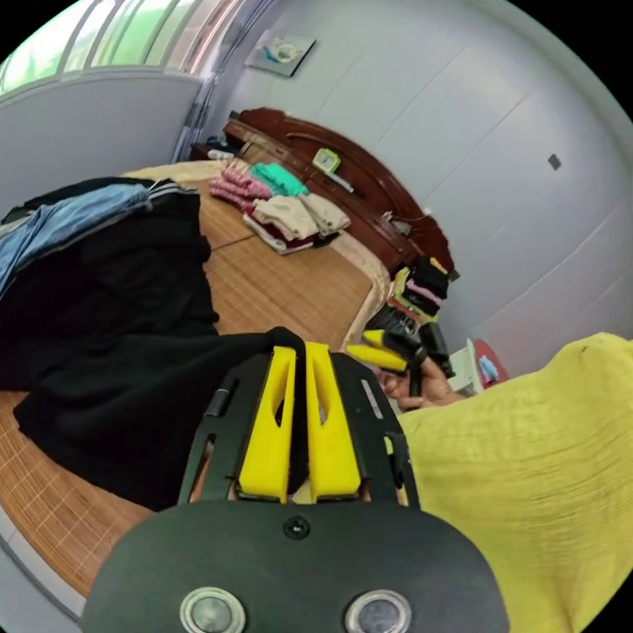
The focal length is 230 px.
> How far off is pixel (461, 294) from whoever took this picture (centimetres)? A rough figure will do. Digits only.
223
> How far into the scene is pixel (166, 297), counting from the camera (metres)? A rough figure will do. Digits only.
0.71
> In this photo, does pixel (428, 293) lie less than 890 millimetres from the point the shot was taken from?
No.
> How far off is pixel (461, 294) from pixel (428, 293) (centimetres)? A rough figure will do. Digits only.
77
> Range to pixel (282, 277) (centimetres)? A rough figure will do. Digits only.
128
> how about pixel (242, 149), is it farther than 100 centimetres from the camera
Yes.
